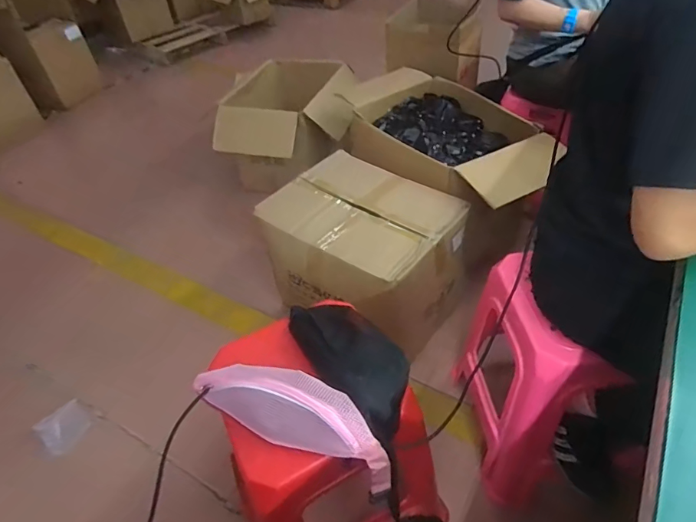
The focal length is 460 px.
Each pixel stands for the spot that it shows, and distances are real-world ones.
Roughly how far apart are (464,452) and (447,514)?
14.1 centimetres

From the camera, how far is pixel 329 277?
1199mm

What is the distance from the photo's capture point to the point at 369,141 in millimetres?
1876

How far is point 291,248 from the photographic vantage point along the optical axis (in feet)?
4.19

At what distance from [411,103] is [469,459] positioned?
1.25 m

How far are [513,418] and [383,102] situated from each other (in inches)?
49.74

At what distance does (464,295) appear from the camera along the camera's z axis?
57.62 inches

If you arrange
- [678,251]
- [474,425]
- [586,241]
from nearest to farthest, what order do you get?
[678,251] → [586,241] → [474,425]

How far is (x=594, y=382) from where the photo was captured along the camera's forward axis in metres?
0.84

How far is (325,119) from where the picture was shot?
181.4cm

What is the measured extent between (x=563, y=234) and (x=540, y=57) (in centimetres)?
93.8

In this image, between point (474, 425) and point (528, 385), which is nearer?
point (528, 385)

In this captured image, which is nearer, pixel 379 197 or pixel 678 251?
pixel 678 251

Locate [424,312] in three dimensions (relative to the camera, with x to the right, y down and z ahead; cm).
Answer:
(21.5, 14.3, 128.4)

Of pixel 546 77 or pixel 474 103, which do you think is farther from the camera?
pixel 474 103

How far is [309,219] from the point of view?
4.183 ft

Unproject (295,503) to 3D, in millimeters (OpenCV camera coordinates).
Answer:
(-81, 379, 735)

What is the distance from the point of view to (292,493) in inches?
28.10

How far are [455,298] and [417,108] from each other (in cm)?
77.2

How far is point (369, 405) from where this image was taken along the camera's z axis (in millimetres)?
702

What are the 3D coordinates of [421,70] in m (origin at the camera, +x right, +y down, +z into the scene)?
(0.348, -0.892, 2.127)

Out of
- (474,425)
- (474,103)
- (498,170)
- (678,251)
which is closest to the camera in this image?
(678,251)

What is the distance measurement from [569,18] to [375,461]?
1213 millimetres
